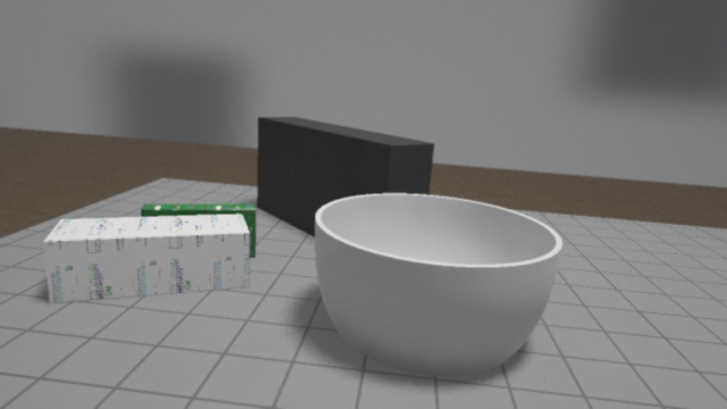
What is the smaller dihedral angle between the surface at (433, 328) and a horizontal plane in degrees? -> 80°
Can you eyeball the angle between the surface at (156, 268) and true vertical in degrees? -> 0°
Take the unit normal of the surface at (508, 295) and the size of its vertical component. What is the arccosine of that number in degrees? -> 88°
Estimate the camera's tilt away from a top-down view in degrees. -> 76°
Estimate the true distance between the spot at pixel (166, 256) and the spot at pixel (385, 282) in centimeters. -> 18.6cm
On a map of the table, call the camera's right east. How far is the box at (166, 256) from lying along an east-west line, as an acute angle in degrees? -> 20°
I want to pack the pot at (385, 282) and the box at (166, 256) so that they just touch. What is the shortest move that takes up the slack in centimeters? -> 6.2cm
